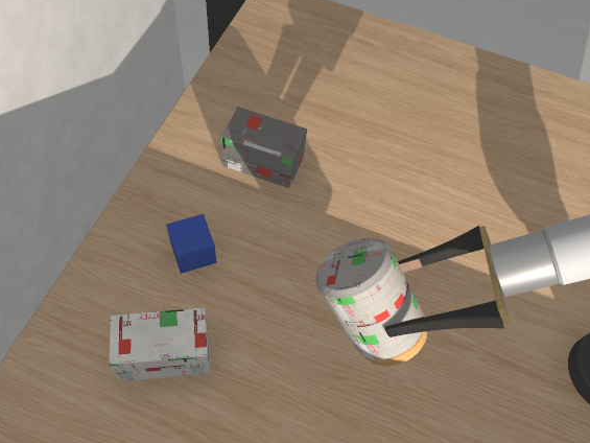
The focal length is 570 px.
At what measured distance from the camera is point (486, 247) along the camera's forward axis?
611mm

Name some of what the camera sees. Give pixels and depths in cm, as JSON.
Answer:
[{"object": "box", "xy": [263, 146], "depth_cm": 85.8}, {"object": "jar", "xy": [371, 299], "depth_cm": 57.9}, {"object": "block", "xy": [191, 243], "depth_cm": 78.3}]

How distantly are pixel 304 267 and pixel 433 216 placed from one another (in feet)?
0.751

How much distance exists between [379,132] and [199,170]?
0.314 m

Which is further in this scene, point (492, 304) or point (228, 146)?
point (228, 146)

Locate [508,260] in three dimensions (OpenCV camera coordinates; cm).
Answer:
(21.0, 3.9, 56.4)

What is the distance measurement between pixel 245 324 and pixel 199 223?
0.157 metres

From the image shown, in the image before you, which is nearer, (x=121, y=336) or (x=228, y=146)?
(x=121, y=336)

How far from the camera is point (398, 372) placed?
0.766m

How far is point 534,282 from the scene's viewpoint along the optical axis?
1.840ft

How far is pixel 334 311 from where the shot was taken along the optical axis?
0.612 metres

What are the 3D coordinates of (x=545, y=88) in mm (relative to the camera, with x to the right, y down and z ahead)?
(460, -244, 1071)

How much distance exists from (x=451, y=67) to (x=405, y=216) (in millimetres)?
352

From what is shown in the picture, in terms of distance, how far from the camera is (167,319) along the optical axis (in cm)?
70.2

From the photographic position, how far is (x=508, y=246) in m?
0.573

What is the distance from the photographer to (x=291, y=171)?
0.874m

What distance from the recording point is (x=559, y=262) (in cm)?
54.5
